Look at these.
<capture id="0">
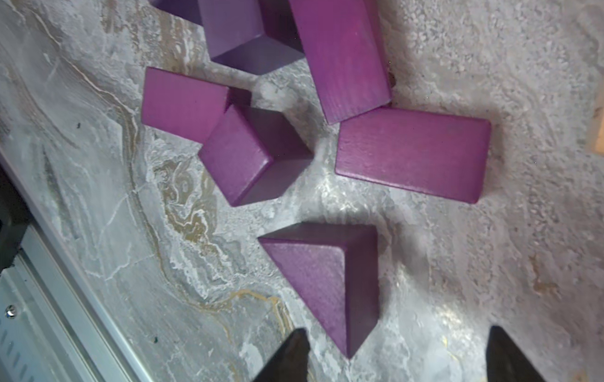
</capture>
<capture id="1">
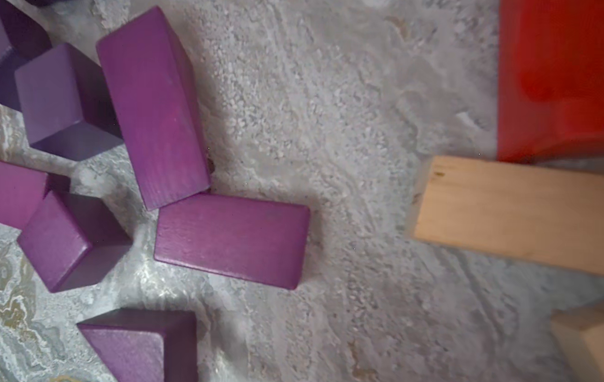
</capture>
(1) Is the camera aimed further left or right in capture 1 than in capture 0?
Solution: Right
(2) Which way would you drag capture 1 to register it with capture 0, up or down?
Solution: Up
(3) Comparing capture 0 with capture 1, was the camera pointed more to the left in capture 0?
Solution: Yes
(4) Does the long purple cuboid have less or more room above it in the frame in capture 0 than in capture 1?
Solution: Less
